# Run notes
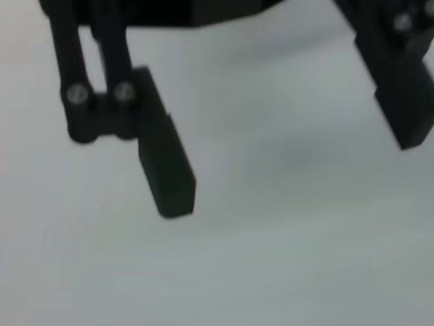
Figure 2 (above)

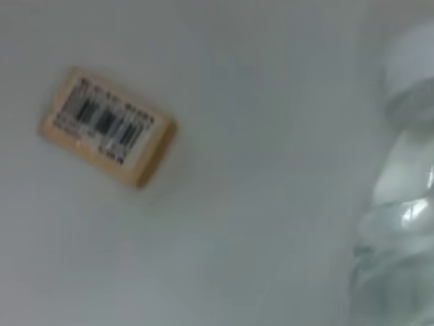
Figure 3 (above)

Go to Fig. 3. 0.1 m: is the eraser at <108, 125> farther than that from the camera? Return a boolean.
true
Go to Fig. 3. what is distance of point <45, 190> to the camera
0.24 m
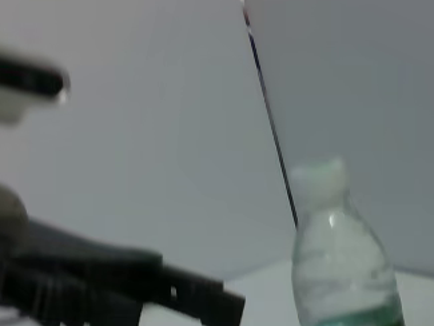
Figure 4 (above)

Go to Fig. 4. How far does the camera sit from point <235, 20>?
0.93 m
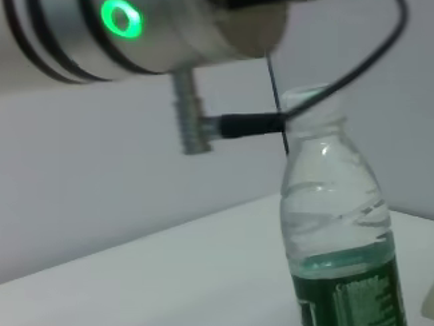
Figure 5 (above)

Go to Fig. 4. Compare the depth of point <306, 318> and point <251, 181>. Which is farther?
point <251, 181>
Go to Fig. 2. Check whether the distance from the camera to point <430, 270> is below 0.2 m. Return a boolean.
false
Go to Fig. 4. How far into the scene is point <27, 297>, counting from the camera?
0.37 m
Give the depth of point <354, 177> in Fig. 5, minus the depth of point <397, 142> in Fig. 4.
-0.34 m
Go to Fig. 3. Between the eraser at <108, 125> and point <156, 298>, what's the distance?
0.05 m
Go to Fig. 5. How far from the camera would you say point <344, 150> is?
0.41 m
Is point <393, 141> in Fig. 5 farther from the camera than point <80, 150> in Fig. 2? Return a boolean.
true
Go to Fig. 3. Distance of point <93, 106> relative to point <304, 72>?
0.06 m
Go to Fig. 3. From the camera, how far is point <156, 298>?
0.23 m
